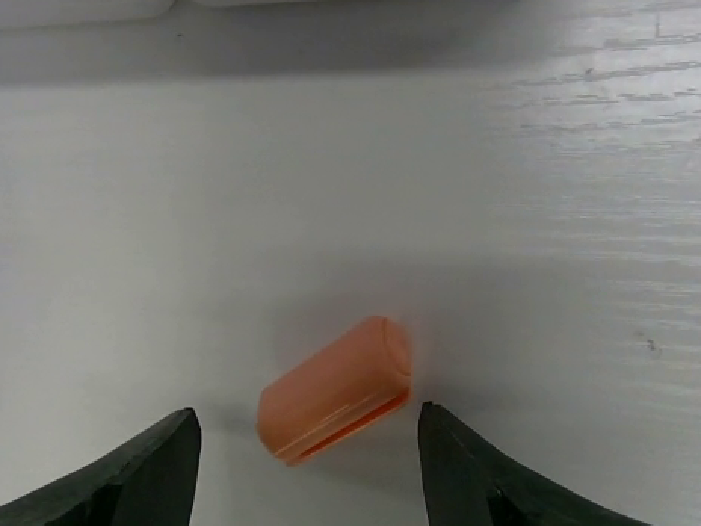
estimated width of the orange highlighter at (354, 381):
0.023 meters
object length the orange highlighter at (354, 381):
0.047 meters
